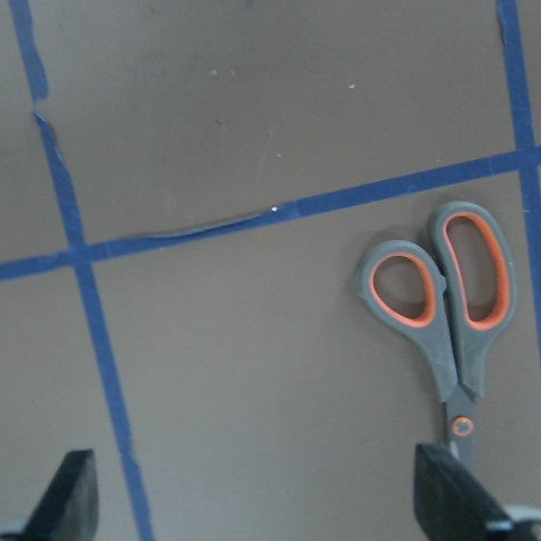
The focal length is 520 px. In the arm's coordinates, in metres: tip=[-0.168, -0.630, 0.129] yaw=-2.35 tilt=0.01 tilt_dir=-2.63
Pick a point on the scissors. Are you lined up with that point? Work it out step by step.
Scissors: pixel (454, 340)
Where the gripper would land: (235, 352)
Error right in the picture: about 0.120 m
Error up in the picture: about 0.004 m
Picture right, in the arm's axes = (cos(yaw), sin(yaw)) = (cos(-2.35), sin(-2.35)) = (-0.703, -0.711)
Picture up, in the arm's axes = (-sin(yaw), cos(yaw)) = (0.711, -0.703)
Move = error right * picture right + error up * picture up = 0.120 * (-0.703, -0.711) + 0.004 * (0.711, -0.703) = (-0.082, -0.088) m
New position = tip + move = (-0.168, -0.630) + (-0.082, -0.088) = (-0.250, -0.718) m
Distance to move = sqrt((-0.082)^2 + (-0.088)^2) = 0.120 m
Lined up (within 0.02 m)? 0.120 >= 0.02, so no
